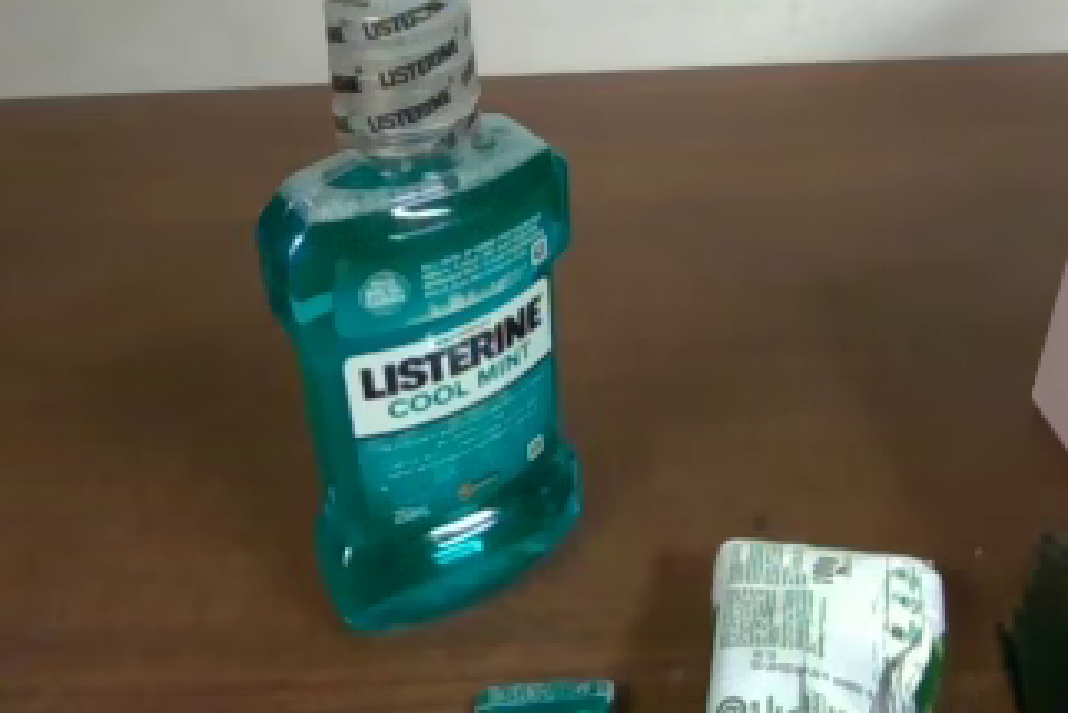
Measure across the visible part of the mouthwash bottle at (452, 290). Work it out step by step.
Actual span ≈ 6.6 cm
Edges: (276, 317), (551, 275)
Span in the image = √((551 - 276)² + (317 - 275)²) = 278 px
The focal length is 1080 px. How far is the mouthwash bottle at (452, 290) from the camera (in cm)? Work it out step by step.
Distance = focal length · actual span / span in the image = 1080 · 6.6 / 278 = 25.6 cm
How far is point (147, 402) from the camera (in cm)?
38.7
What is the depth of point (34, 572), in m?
0.321
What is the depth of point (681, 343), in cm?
40.1
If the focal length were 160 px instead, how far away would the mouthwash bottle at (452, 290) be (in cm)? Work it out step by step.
Distance = focal length · actual span / span in the image = 160 · 6.6 / 278 = 3.8 cm
